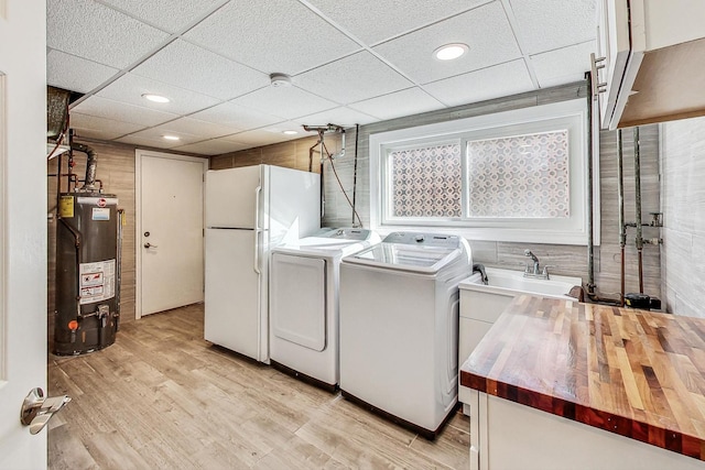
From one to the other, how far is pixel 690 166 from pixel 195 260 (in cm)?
508

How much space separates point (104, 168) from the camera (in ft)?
12.7

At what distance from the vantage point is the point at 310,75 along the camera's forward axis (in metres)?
2.07

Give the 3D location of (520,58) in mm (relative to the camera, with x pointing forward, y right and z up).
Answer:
(1853, 953, 1000)

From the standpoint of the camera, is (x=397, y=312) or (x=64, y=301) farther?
(x=64, y=301)

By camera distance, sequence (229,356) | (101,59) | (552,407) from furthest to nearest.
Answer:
(229,356) → (101,59) → (552,407)

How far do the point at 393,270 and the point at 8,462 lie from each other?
1.72m

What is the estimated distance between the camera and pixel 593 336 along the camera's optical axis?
100cm

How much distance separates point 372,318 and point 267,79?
1720 millimetres

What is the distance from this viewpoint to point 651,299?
5.64 ft

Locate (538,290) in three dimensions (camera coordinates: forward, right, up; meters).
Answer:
(2.20, 1.25, -0.37)

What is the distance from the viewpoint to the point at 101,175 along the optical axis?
3.85 metres

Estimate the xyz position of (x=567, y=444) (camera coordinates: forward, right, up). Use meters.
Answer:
(0.71, 0.47, -0.46)

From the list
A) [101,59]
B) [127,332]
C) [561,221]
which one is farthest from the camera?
[127,332]

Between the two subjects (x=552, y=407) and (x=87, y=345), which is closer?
(x=552, y=407)

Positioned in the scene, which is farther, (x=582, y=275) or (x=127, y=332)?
(x=127, y=332)

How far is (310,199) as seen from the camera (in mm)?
3344

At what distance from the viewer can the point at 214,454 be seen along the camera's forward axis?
71.9 inches

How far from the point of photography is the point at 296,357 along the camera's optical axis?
2.68 metres

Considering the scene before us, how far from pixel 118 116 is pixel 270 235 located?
68.0 inches

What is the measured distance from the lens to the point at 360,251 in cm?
256

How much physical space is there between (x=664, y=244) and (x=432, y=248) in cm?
129

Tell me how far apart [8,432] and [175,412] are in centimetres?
191
